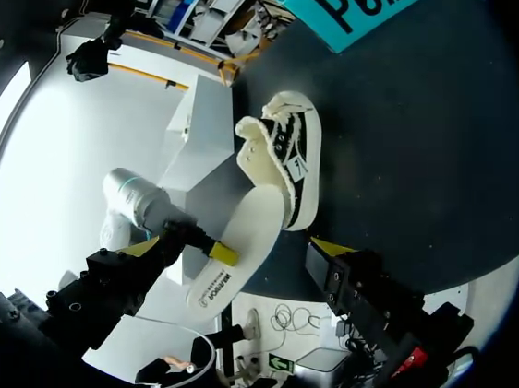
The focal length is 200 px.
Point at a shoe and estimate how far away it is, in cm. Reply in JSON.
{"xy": [279, 153], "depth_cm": 26.8}
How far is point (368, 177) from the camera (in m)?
0.23
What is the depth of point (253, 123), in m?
0.27
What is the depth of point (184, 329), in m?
1.31
